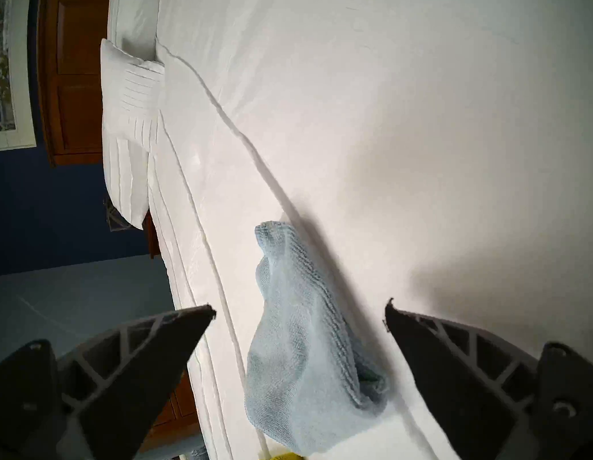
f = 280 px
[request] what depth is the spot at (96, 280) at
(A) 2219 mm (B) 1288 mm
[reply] A
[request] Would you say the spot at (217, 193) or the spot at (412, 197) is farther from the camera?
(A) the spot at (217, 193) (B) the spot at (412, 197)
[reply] A
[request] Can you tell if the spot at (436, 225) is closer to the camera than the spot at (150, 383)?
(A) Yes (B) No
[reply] B
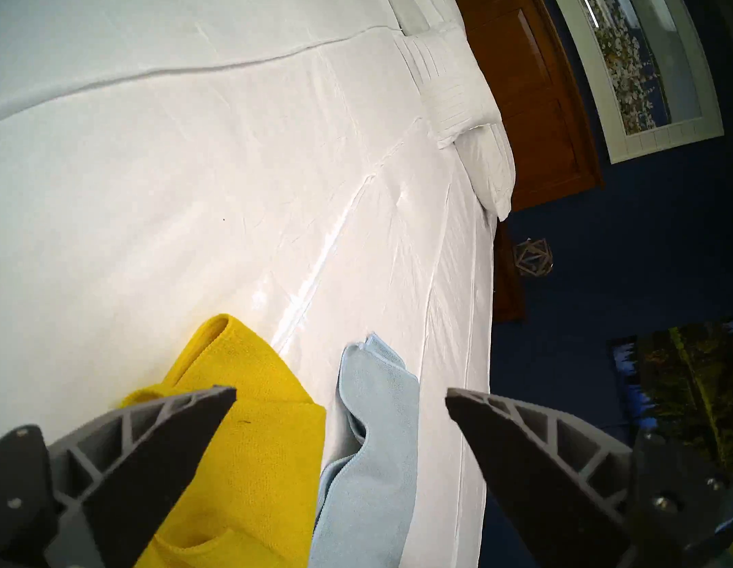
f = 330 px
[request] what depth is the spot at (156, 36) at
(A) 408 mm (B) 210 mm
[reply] B
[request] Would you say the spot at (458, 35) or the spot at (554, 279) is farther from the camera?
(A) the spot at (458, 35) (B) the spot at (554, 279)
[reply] B
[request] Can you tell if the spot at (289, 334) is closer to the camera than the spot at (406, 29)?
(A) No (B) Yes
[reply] B
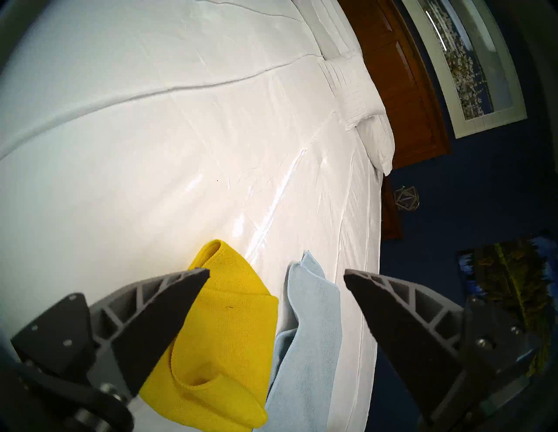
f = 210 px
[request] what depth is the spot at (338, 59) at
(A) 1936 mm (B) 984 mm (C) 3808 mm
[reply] B
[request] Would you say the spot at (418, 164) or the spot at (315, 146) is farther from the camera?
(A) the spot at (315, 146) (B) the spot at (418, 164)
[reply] B
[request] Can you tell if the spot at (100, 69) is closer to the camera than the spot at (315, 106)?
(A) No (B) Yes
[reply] B
